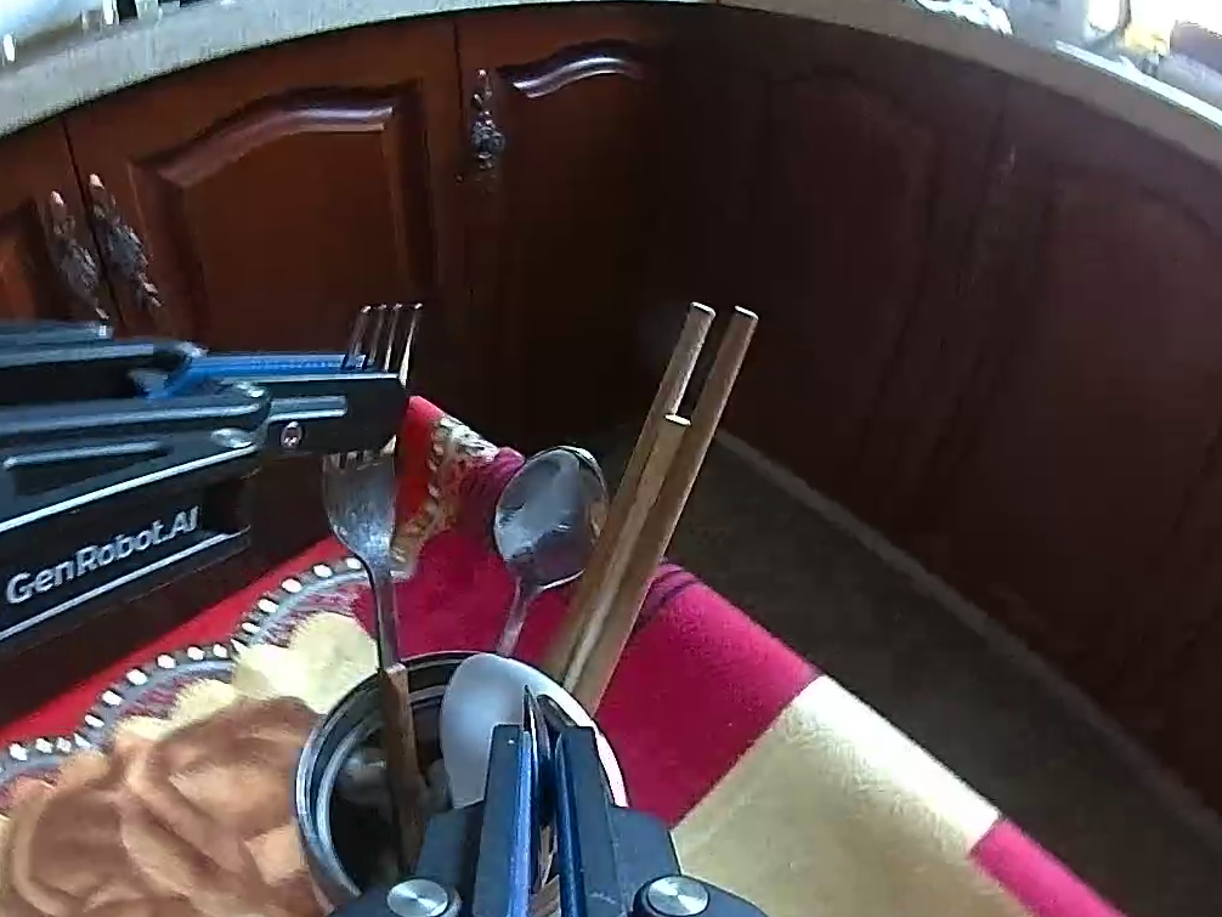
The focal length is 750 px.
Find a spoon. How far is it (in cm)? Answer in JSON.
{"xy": [550, 516], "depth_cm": 18.9}
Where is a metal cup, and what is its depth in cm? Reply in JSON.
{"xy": [329, 793], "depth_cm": 19.2}
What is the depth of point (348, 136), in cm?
64.0
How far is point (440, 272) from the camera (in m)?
0.815
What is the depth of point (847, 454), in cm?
101.6
